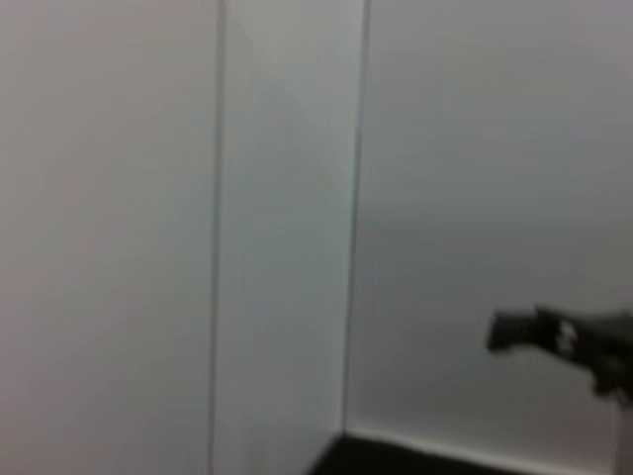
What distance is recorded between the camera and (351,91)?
81.7 centimetres

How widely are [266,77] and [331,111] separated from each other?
19.0cm

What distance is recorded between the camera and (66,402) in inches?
15.42

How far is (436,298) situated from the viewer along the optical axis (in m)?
0.902

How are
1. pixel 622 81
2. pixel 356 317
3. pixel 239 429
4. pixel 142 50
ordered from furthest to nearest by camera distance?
pixel 356 317
pixel 622 81
pixel 239 429
pixel 142 50

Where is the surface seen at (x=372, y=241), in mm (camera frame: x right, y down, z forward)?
(95, 2, 916)

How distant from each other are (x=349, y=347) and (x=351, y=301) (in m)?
0.077

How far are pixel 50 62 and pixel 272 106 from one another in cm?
28.4

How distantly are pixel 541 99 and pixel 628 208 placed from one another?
184 mm

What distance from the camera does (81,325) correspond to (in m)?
0.396

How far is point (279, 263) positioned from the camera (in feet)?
2.260

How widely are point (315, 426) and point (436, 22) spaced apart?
0.583 m

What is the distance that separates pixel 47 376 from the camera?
37.5 cm

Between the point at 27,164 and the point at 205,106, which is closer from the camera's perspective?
the point at 27,164

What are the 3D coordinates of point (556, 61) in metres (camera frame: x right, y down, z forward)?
(0.318, -0.231, 0.787)

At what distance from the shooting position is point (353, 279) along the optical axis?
936 millimetres

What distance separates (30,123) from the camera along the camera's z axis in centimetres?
34.5

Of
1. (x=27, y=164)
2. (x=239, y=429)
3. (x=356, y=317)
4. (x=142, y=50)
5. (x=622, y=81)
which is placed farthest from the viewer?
(x=356, y=317)

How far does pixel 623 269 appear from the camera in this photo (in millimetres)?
818

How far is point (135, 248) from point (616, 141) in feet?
2.118

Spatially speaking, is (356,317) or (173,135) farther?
(356,317)

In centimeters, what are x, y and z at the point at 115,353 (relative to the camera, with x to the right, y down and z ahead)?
(-13.8, 8.0, 43.0)

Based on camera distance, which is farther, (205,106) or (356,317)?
(356,317)
